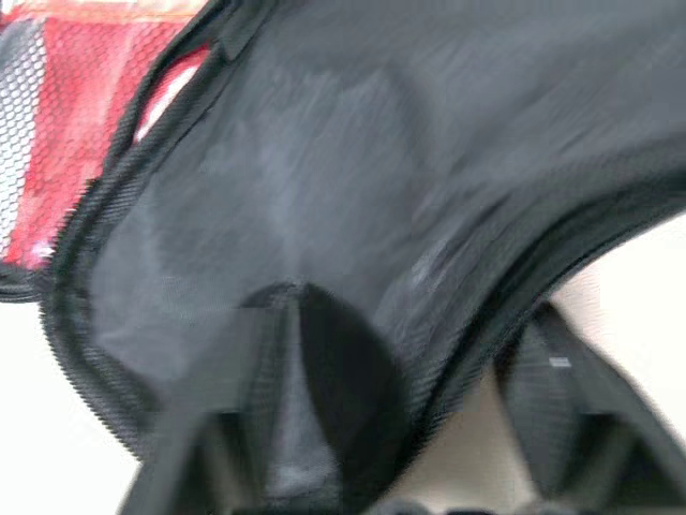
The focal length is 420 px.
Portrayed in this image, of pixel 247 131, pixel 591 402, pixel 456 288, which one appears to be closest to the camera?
pixel 591 402

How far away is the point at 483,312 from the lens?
0.07 m

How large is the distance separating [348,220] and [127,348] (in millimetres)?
67

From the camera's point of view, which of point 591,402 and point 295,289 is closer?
point 591,402

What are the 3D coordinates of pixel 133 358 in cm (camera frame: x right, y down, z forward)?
(-5.3, 2.6, 10.9)

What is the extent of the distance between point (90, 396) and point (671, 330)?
158 mm

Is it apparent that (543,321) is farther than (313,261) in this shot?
No

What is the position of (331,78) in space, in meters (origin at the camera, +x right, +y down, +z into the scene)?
(-0.002, -0.051, 0.119)

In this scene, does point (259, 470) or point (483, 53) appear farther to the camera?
point (483, 53)

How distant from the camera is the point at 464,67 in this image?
0.346 ft

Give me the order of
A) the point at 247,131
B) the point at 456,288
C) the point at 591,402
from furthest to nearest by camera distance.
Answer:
1. the point at 247,131
2. the point at 456,288
3. the point at 591,402

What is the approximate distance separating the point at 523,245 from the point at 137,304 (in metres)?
0.10

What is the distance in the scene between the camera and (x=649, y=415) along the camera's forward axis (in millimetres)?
61

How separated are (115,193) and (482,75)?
106mm

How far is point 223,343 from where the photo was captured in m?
0.07

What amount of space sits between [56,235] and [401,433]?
0.376 feet

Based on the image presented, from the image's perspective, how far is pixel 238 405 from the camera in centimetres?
6.1

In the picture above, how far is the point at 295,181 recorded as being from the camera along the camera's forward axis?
114mm

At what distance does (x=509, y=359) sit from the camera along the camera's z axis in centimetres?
7.5

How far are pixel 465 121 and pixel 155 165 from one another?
8.9 cm

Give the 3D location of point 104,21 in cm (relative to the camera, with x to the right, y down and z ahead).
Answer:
(-9.8, -9.9, 17.5)

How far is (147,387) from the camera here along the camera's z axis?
0.338ft

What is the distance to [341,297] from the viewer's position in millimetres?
101
